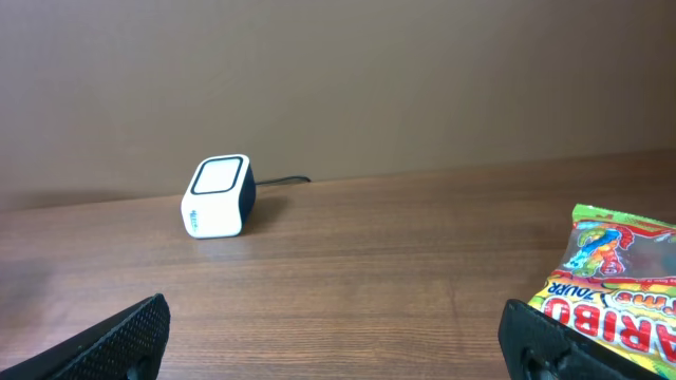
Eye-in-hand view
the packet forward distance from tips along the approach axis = 0.172 m
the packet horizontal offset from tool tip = Right 0.240 m
